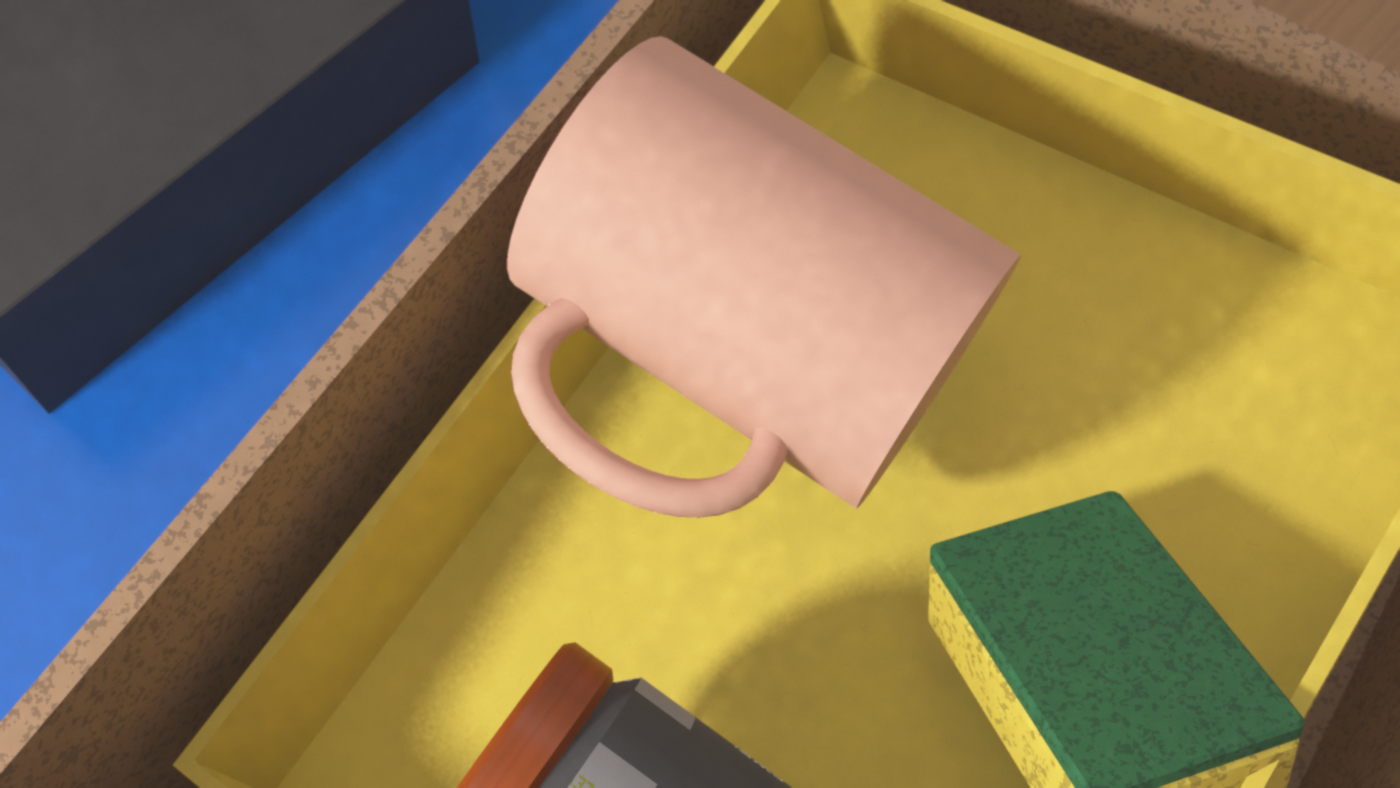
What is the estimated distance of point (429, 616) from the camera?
472 millimetres

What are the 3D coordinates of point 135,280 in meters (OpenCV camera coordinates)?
(-0.189, -0.038, 0.523)

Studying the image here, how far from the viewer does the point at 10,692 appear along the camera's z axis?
1.620 feet

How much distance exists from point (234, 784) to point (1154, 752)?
0.799 feet

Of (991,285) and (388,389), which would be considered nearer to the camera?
(991,285)

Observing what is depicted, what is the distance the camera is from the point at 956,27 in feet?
1.555

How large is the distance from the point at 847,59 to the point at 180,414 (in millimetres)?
258

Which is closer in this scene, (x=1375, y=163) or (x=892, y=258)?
(x=892, y=258)

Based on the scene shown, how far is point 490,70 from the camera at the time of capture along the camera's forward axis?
601 millimetres

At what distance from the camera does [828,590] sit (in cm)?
45.0

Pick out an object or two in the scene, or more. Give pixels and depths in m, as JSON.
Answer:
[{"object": "mug", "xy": [741, 282], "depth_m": 0.387}]

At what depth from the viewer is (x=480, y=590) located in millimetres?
473

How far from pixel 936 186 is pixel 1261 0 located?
119.2cm

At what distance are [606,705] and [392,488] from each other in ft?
0.371

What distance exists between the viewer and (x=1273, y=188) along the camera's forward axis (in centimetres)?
44.5

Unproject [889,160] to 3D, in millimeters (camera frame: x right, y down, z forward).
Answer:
(62, -76, 509)

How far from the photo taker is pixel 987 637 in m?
0.382

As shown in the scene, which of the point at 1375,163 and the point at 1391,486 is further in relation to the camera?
the point at 1375,163
